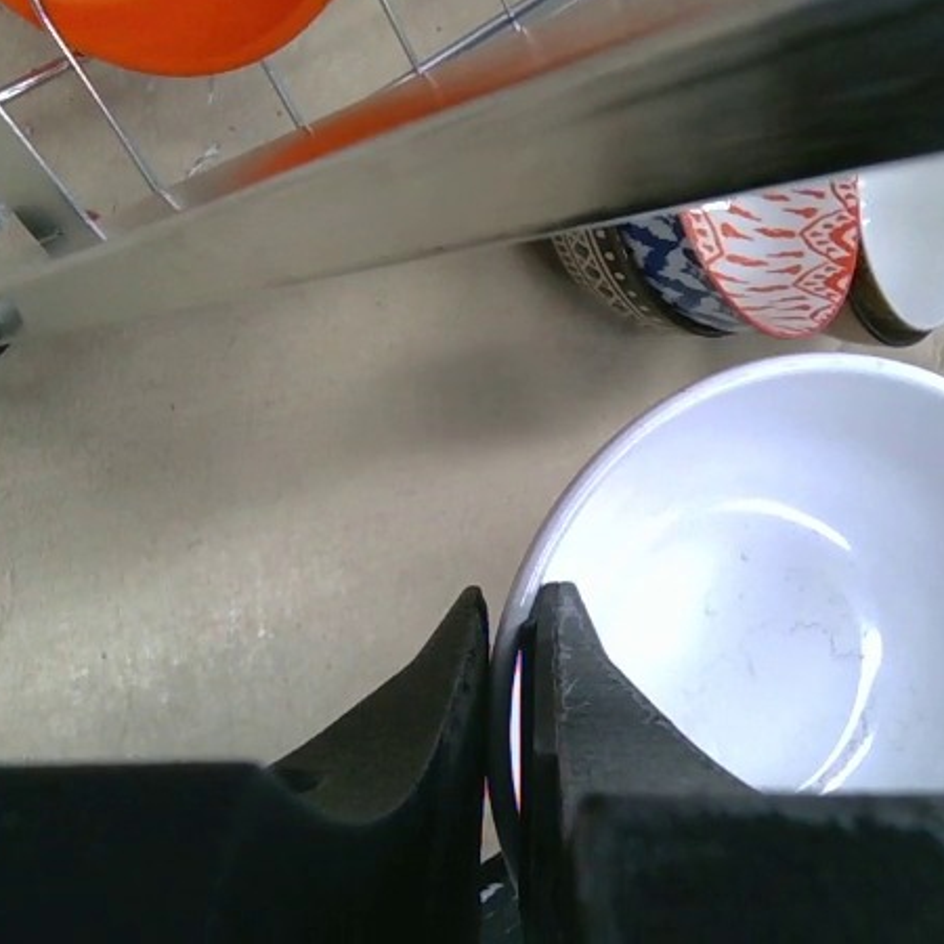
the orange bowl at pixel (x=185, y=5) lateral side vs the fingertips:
left
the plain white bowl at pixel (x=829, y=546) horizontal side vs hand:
right
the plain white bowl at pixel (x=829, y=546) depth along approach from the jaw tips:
17 mm
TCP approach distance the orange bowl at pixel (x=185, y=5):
86 mm
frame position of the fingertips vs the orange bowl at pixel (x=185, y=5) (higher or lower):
lower
